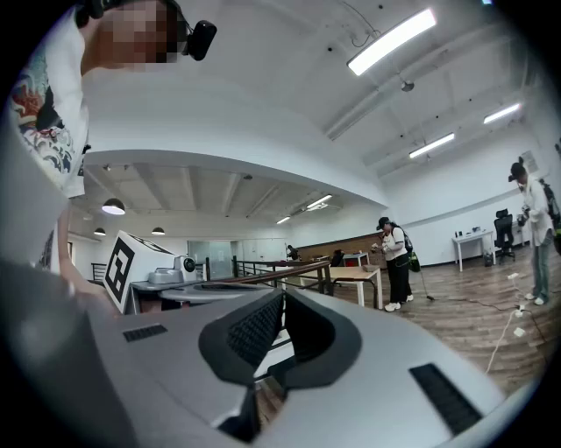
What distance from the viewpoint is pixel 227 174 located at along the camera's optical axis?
3719 millimetres

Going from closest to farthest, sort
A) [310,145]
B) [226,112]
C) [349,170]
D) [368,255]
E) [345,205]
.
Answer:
[226,112] → [310,145] → [349,170] → [368,255] → [345,205]

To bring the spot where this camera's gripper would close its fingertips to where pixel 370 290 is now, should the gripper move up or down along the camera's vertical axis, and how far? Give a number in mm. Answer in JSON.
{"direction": "down", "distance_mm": 1469}

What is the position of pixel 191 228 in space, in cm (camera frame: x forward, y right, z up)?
(548.7, -430.5, -11.0)

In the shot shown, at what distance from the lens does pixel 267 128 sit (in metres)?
1.543

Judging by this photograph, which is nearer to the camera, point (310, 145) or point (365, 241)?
point (310, 145)

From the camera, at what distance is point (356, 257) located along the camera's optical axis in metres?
4.437

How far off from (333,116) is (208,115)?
7.290 ft

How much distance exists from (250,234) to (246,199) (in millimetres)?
1835

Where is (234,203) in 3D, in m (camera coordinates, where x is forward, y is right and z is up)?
(5.693, -2.189, 1.039)

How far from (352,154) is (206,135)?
327.5 cm

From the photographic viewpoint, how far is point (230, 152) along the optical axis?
118.8 centimetres

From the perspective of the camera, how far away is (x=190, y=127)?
1001 mm

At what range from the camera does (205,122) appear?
109.6cm

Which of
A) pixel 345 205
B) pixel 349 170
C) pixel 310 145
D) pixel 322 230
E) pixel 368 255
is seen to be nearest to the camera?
pixel 310 145

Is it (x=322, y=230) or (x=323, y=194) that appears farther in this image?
(x=322, y=230)

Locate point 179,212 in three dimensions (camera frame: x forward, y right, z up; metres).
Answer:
(5.343, -4.959, 0.685)

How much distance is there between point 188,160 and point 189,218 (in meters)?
5.669

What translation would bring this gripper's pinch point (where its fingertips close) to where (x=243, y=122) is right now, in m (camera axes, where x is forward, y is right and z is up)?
(1.242, -0.487, 1.350)

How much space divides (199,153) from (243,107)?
1.044 meters

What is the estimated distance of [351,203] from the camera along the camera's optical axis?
5.028 metres

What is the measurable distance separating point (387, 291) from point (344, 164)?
2.897 metres

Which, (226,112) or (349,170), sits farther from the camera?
(349,170)

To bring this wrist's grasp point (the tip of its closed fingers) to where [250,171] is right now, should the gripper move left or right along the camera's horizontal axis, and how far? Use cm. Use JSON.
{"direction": "left", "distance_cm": 37.8}

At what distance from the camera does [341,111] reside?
190.7 cm

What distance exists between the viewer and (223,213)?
623.1cm

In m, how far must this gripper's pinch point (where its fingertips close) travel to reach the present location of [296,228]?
7.460
